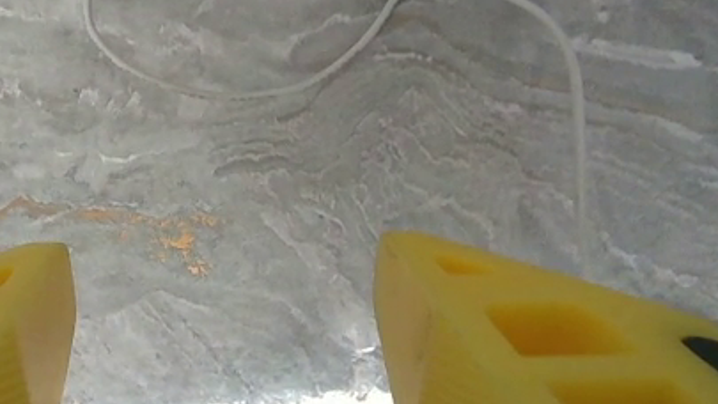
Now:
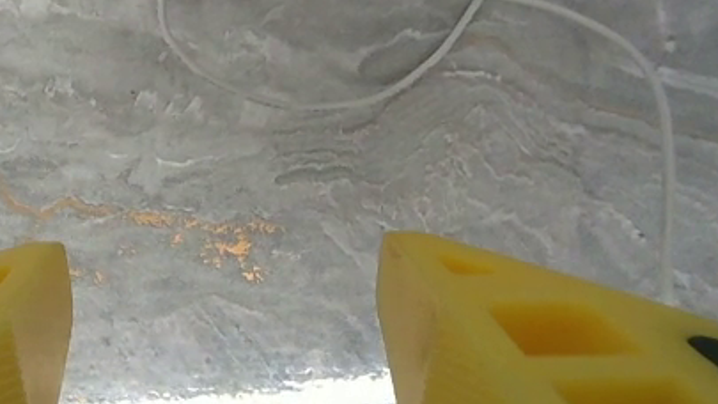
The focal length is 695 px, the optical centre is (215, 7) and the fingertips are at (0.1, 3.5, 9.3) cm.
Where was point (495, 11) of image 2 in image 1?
out of view
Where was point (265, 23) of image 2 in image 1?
[197, 16]
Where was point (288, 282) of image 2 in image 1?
[231, 275]
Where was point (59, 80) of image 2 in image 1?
[7, 82]
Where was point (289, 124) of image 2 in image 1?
[226, 116]
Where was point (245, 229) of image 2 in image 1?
[188, 222]
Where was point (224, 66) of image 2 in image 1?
[160, 60]
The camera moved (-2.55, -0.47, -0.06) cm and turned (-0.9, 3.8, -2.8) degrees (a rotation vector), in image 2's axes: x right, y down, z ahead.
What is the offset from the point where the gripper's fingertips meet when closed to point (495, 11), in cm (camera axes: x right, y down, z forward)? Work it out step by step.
In image 1: out of view, so can't triangulate
Estimated depth ≈ 14.6 cm
Right of the camera = (x - centre x) * depth / focal length = (495 - 215) * 14.6 / 695 = 5.9 cm
Down from the camera = (y - centre y) * depth / focal length = (11 - 7) * 14.6 / 695 = 0.1 cm
Offset = (right, down, depth) - fingertips = (5.9, 0.1, 14.6) - (0.1, 3.5, 9.3) = (5.8, -3.4, 5.3) cm
Is that point where the fingertips would close? no
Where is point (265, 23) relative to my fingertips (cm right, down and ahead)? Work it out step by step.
In image 1: (197, 16)
Lens distortion: small
Without the rotation = (197, 16) rotated by (0.9, -3.8, 2.8) degrees = (151, 3)
Parallax in x = 151 - 265 = -114 px
Pixels from centre = 151 - 215 = -64 px
Depth = (focal length * move right - pixels from centre * move ahead) / parallax = (695 * (-2.55) - (-64) * (-0.06)) / (-114) = (-1772.25 - 3.84) / (-114) = -1776.09 / (-114) = 15.6 cm
Right of the camera = (x - centre x) * depth / focal length = (265 - 215) * 15.6 / 695 = 1.1 cm
Down from the camera = (y - centre y) * depth / focal length = (23 - 7) * 15.6 / 695 = 0.4 cm
Offset = (right, down, depth) - fingertips = (1.1, 0.4, 15.6) - (0.1, 3.5, 9.3) = (1.0, -3.1, 6.3) cm
Is that point where the fingertips would close? no
